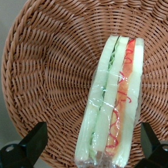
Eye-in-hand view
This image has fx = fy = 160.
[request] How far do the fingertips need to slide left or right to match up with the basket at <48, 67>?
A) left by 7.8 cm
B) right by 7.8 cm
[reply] A)
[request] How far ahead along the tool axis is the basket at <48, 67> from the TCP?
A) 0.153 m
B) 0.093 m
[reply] B)
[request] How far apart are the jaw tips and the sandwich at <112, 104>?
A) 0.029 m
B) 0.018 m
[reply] A)
